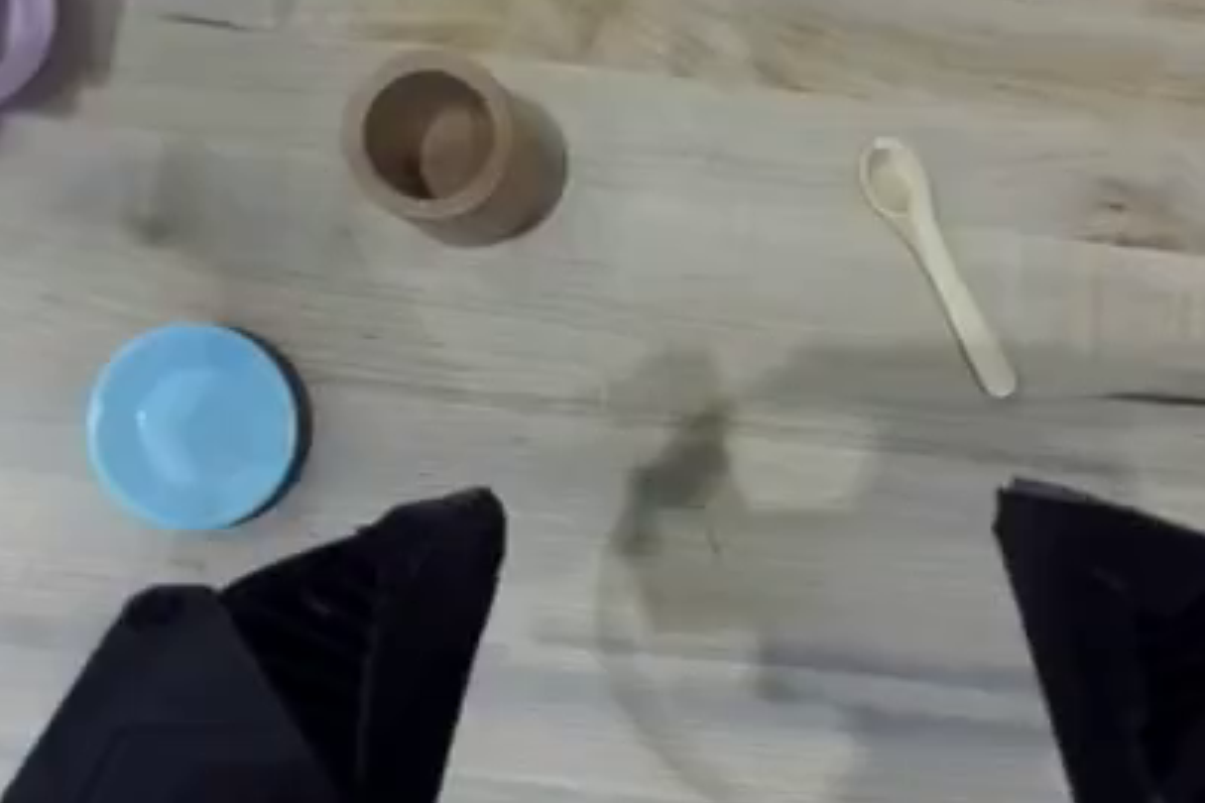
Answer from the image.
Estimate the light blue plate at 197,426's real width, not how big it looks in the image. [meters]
Around 0.083 meters

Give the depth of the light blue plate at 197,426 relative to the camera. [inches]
Around 16.5 inches

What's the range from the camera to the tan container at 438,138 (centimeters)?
Around 41.0 centimeters

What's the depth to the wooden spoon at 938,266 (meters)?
Around 0.424 meters

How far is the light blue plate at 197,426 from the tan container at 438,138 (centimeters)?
Around 14.5 centimeters

